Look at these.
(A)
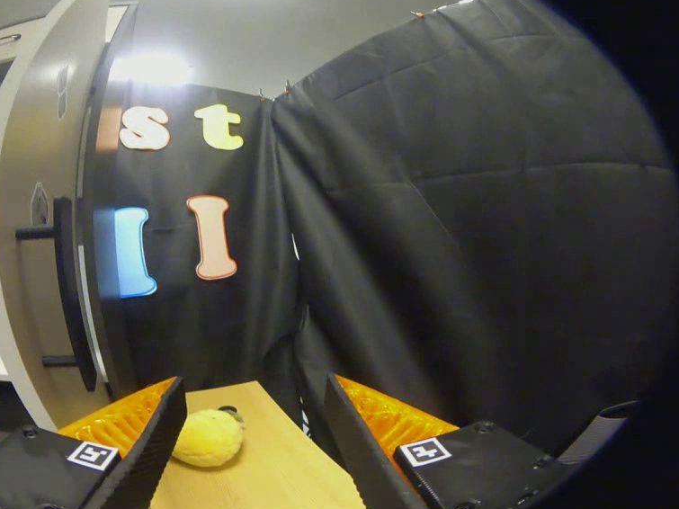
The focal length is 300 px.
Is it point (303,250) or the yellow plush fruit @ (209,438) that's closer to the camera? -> yellow plush fruit @ (209,438)
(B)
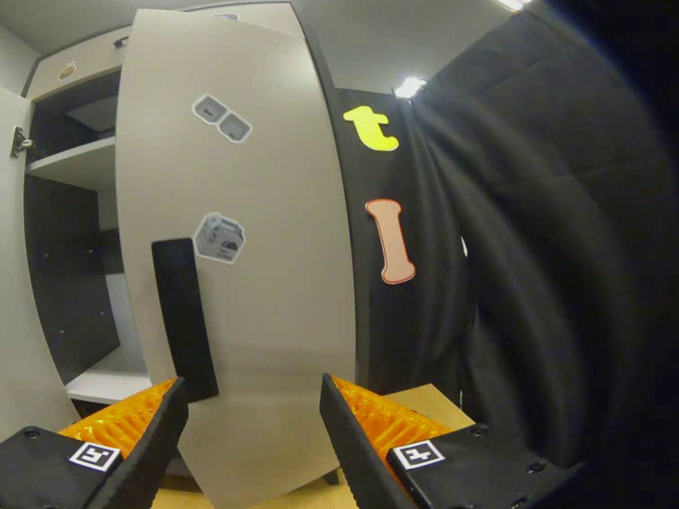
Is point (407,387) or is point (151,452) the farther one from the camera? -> point (407,387)
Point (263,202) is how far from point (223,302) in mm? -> 134
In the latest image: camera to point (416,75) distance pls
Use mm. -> 1161
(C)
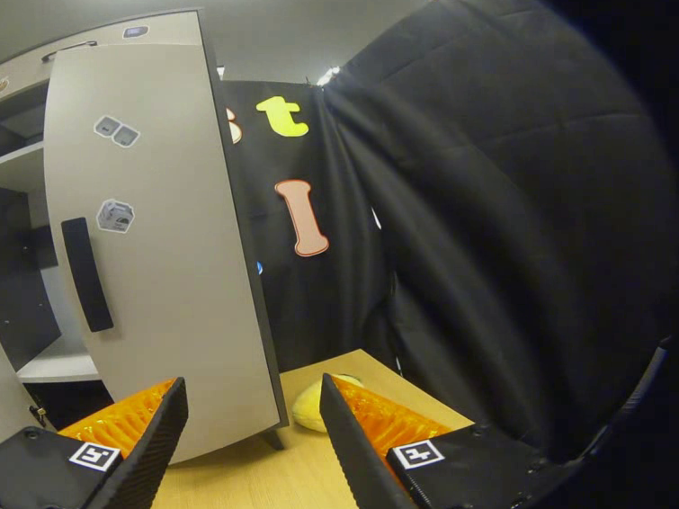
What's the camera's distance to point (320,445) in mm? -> 529
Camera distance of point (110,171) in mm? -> 268
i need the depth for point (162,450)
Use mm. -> 72
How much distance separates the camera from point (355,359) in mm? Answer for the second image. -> 362
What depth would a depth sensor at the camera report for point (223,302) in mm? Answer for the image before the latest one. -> 291
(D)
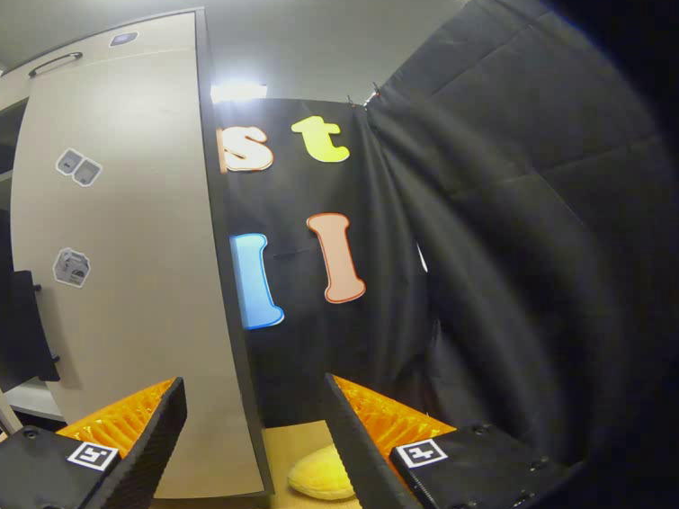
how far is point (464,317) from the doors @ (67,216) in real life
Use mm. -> 948
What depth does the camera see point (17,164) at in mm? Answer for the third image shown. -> 226
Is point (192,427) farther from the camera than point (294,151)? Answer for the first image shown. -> nope
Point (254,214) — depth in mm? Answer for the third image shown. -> 876
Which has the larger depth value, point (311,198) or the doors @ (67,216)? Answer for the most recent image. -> point (311,198)
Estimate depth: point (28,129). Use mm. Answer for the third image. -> 289
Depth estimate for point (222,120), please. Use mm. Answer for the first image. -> 968
